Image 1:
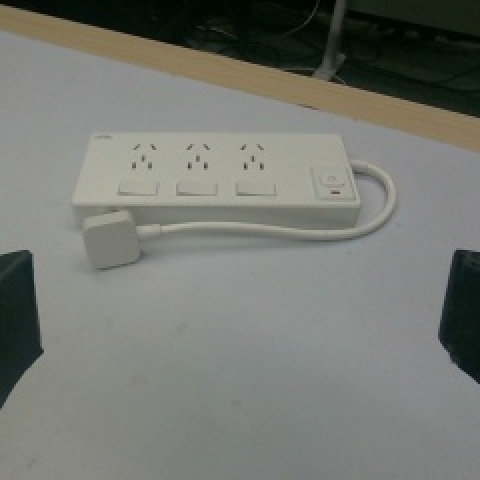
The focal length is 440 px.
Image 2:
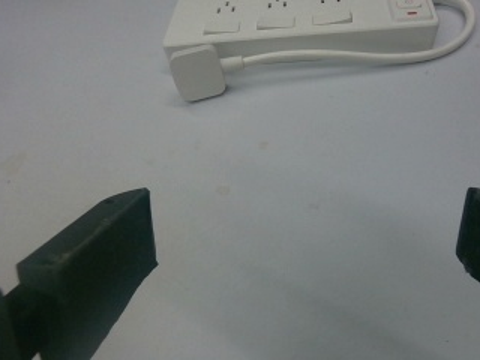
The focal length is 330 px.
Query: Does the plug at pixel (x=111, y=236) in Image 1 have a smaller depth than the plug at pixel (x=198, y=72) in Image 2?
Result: No
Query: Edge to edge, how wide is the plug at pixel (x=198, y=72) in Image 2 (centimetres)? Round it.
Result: 4
